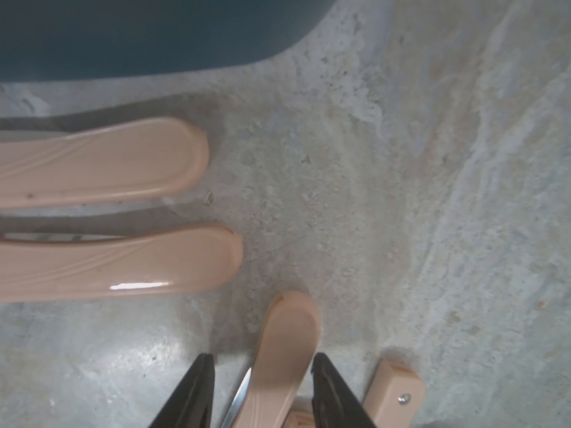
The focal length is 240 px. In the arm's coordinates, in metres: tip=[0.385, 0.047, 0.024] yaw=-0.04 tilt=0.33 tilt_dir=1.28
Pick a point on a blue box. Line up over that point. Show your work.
Blue box: at (114, 33)
Going straight down, the gripper lands at: (263, 361)
Error right in the image ≈ -0.047 m
Error up in the image ≈ 0.106 m
Image right, in the arm's axes = (cos(yaw), sin(yaw)) = (cos(-0.04), sin(-0.04)) = (0.999, -0.040)
Image up, in the arm's axes = (-sin(yaw), cos(yaw)) = (0.040, 0.999)
Move = error right · image right + error up · image up = -0.047 · (0.999, -0.040) + 0.106 · (0.040, 0.999) = (-0.043, 0.108) m
Target = tip + move = (0.385, 0.047) + (-0.043, 0.108) = (0.342, 0.155) m
Distance to move = √((-0.043)² + 0.108²) = 0.116 m
Lined up before moving (within 0.02 m)? 0.116 ≥ 0.02, so no
